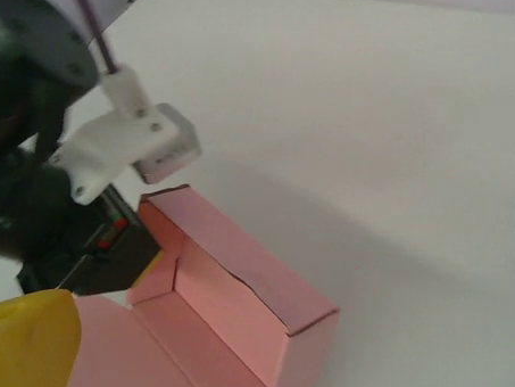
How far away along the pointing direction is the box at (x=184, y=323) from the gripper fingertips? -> 0.164 meters.
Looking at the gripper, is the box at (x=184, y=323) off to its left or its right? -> Left.
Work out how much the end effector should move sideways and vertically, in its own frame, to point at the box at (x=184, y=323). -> Left by 0.087 meters; down by 0.189 meters.
